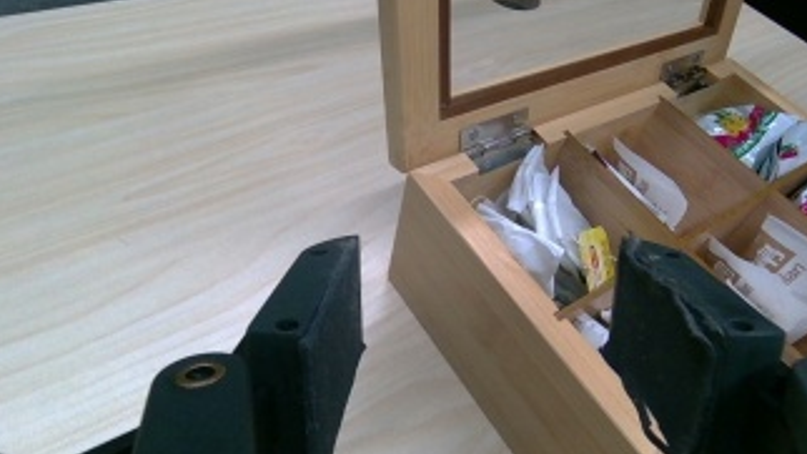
Prompt: Toward the hinge near (x=497, y=139) in the image: is the wooden tea box near (x=577, y=36) moved up or down? Return JSON.
Response: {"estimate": "down"}

Prompt: Compared with 4 cm, is the hinge near (x=497, y=139) wider? Return JSON.
Response: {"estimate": false}

Prompt: What depth direction, closer to the camera or farther from it, takes the wooden tea box near (x=577, y=36) to the hinge near (x=497, y=139)? Return JSON.
Response: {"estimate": "closer"}

Prompt: quick depth q: does the lid near (x=527, y=33) need to go farther from the cam or closer to the cam to get to the hinge near (x=497, y=139)? Return JSON.
Response: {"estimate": "closer"}

Prompt: In the image, to move the lid near (x=527, y=33) to the hinge near (x=497, y=139), is the direction down or up? Return JSON.
Response: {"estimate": "down"}

